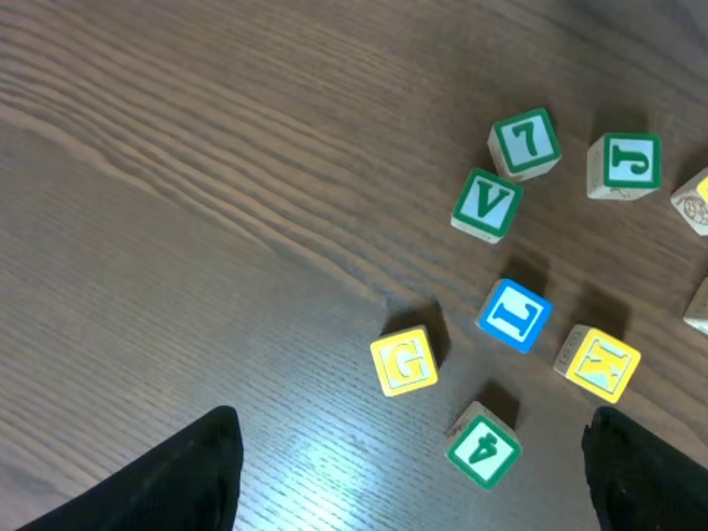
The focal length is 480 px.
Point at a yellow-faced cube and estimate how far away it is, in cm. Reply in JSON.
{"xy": [403, 360], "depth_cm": 25.5}
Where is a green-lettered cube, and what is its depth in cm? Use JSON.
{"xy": [623, 160], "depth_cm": 25.4}
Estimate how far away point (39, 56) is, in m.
0.312
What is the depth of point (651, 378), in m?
0.276
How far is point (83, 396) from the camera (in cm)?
29.6
